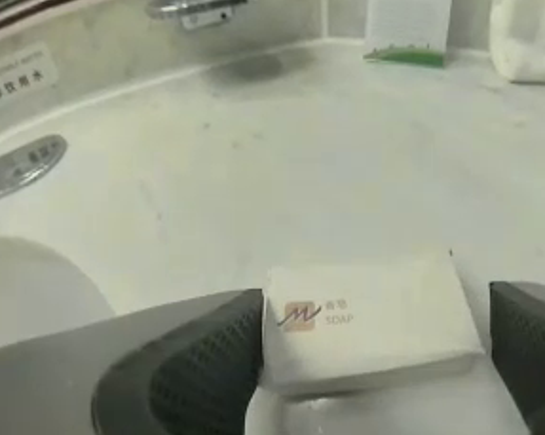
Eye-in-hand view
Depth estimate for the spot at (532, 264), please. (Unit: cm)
10.1

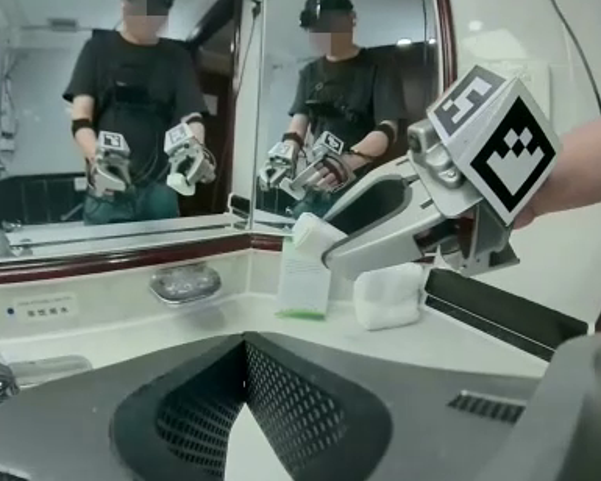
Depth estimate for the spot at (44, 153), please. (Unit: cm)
118.3

